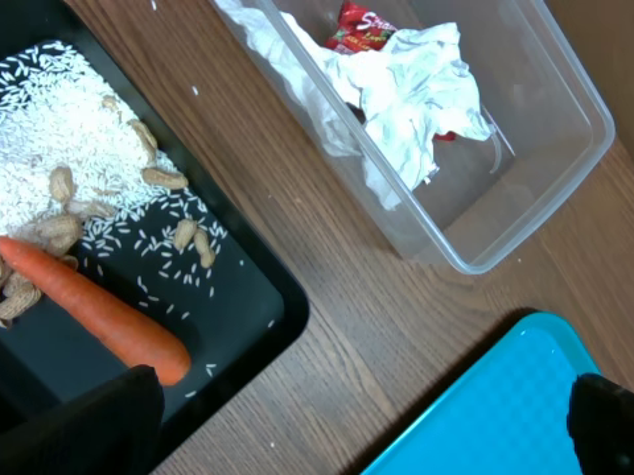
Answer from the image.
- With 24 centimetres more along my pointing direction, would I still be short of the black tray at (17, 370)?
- no
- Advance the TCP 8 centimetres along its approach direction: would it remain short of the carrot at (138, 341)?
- yes
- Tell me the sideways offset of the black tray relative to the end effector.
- left 21.7 centimetres
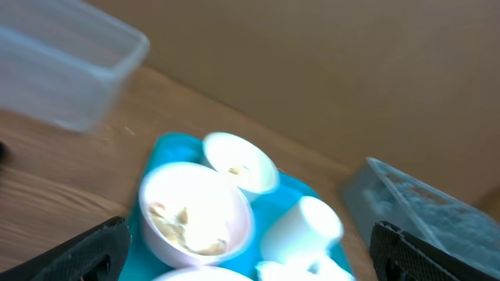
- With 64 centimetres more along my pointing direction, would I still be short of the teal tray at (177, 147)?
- no
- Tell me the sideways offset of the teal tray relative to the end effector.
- left 11.2 centimetres
